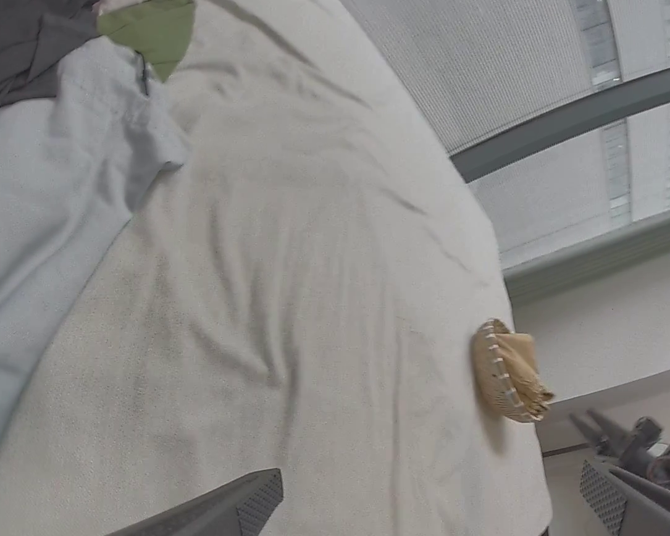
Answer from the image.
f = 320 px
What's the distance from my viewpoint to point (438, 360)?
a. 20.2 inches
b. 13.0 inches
a
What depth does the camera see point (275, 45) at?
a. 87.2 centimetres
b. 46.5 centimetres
b
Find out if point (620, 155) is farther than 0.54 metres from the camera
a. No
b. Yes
b
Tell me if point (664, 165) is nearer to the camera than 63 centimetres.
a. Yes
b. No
b
